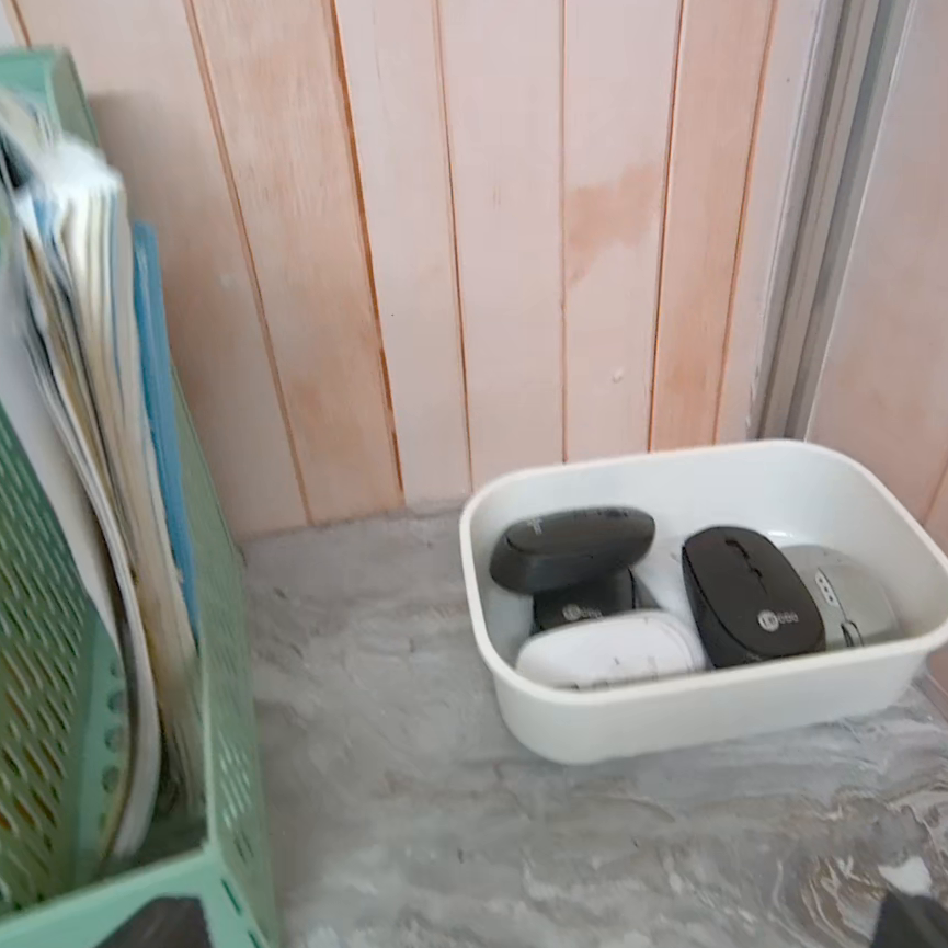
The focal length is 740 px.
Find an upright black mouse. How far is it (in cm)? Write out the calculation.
Pixel: (738, 596)
Edge pixels: (692, 608), (801, 579)
Size in pixels = sqrt((801 - 692)^2 + (608 - 579)^2) = 113 px
Real size ≈ 6.0 cm
Depth = focal length * real size / size in pixels = 740 * 6.0 / 113 = 39.3 cm
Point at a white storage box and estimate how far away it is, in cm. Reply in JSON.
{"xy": [674, 719], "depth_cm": 34.2}
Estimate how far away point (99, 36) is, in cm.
34.6
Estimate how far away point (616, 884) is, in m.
0.328
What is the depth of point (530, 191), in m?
0.442
